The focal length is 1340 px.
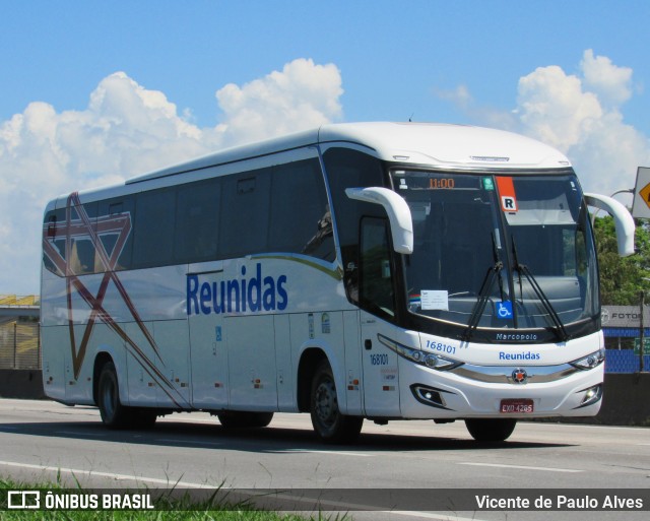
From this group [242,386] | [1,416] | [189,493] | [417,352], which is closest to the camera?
[189,493]

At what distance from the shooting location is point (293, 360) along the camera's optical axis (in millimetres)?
17812

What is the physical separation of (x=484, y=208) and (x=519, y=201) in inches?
19.1

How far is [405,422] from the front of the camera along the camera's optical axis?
24516 millimetres

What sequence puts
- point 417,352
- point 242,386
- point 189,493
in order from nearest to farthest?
point 189,493, point 417,352, point 242,386

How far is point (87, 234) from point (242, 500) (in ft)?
47.7

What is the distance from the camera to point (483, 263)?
620 inches

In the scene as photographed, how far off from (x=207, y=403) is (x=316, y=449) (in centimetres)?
430

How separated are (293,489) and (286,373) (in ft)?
21.7

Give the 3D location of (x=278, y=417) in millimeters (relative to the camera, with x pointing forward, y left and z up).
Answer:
(28172, 968, -3297)

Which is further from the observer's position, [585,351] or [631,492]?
[585,351]

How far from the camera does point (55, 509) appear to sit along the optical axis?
9.42 meters

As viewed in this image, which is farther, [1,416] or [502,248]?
[1,416]

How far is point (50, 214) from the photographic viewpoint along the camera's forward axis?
2586 cm

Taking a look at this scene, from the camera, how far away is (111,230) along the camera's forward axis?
23.2 metres

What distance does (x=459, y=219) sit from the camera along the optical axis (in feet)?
52.0

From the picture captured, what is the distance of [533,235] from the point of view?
632 inches

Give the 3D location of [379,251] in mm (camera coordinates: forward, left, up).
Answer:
(15844, -640, 108)

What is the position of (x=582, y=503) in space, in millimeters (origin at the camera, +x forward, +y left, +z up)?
(10117, -1937, -1826)

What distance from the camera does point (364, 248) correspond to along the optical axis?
1609 cm

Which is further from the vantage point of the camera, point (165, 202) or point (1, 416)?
point (1, 416)

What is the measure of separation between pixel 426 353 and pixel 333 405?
199cm

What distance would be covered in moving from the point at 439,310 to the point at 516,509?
5.77 m
